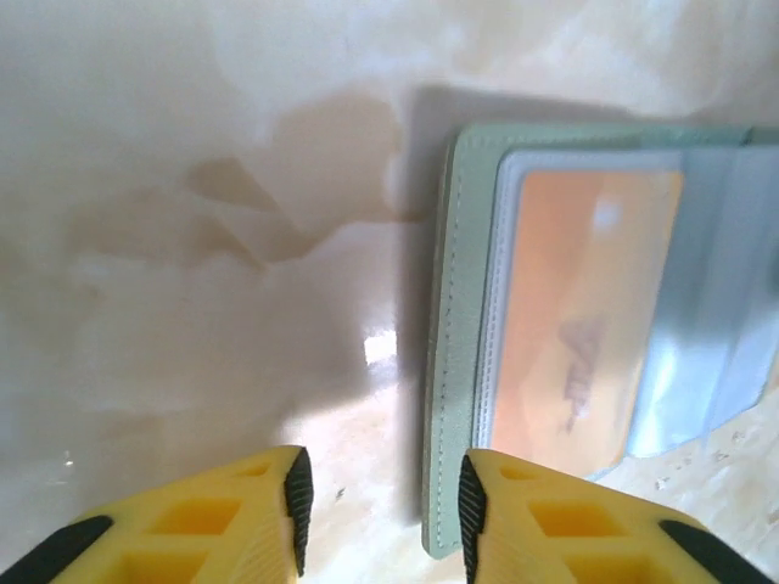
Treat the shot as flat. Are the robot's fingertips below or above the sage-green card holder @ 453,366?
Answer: below
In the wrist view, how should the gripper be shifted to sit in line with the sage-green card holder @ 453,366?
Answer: 0.6 in to the right, 0.5 in up
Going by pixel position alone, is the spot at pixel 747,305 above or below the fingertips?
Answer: above
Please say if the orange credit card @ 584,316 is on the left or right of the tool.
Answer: right
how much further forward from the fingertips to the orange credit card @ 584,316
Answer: 1.4 in
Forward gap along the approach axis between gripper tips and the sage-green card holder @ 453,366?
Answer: 0.7 in
